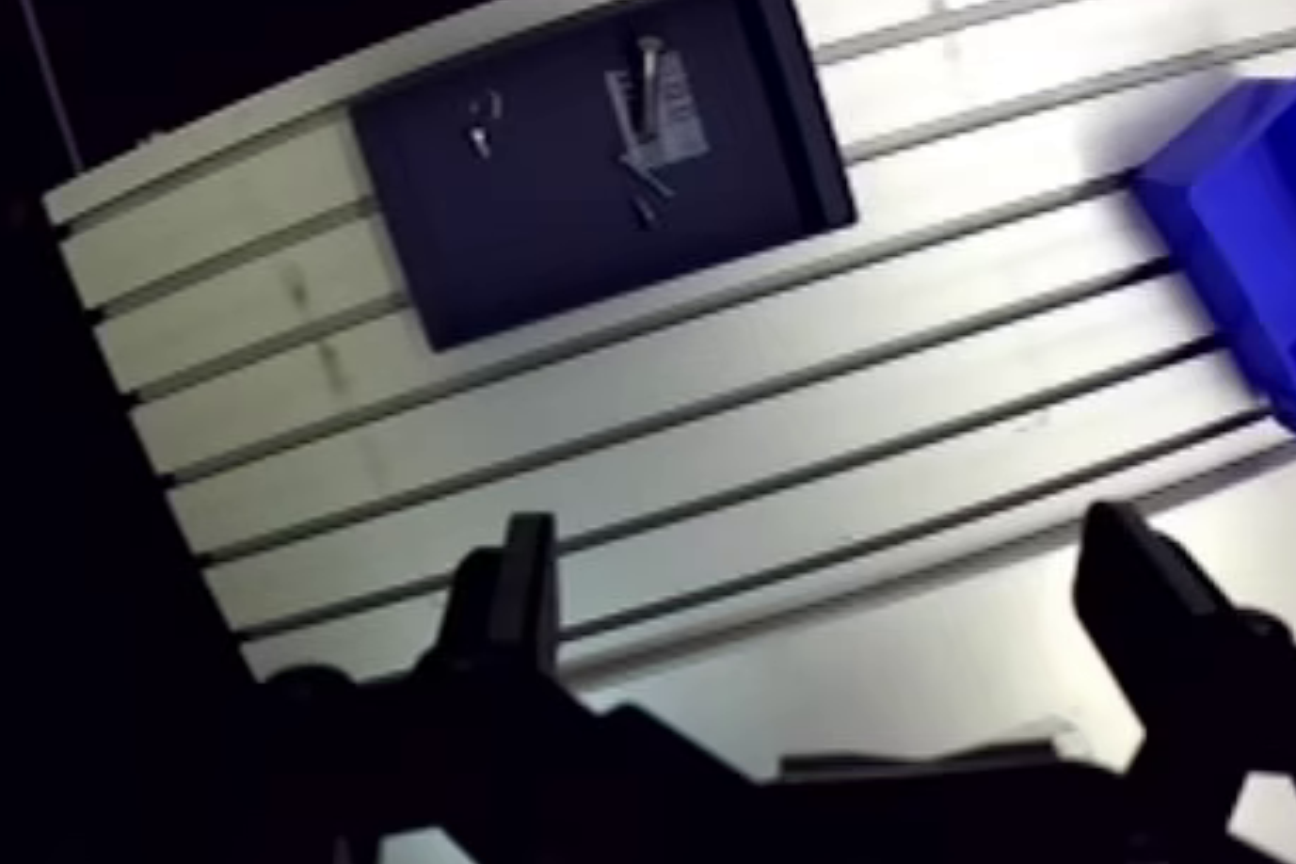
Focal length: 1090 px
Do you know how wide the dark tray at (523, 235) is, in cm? 12.7 centimeters
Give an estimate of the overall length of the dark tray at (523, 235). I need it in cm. 20.7 centimeters
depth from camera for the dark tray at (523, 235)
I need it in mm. 515 millimeters
